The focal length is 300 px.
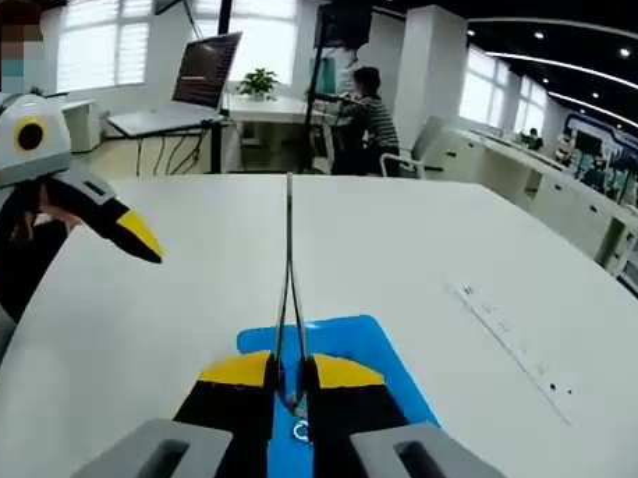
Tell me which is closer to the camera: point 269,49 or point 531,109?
point 269,49

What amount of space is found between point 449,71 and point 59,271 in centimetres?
462.3

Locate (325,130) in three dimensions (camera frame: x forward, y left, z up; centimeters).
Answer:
(218.3, -5.7, 84.2)

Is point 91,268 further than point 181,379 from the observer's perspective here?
Yes

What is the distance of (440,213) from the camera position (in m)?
0.646

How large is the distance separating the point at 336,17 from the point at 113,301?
1878 mm

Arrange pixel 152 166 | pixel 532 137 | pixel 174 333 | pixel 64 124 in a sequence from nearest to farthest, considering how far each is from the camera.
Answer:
pixel 64 124 < pixel 174 333 < pixel 152 166 < pixel 532 137

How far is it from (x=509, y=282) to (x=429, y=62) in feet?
13.124

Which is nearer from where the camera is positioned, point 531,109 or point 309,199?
point 309,199

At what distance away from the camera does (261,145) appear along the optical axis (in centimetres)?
310.9

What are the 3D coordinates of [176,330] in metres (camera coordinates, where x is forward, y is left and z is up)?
(0.261, 0.141, -0.095)

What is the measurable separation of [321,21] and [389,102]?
3105mm

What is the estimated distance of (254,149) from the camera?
10.486 feet

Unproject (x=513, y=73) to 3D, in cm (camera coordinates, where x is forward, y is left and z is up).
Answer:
(433.4, -407.8, 325.6)

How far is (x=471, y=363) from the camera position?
0.905 feet

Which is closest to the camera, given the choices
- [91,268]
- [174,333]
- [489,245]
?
[174,333]

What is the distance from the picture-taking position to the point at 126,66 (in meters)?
3.035

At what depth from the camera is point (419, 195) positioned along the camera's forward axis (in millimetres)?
734

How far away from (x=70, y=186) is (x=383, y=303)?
0.354 m

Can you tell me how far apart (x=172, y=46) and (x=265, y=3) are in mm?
1501

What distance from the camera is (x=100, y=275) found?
298 mm

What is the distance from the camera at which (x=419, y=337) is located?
1.006 ft

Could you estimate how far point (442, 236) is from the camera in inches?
21.47
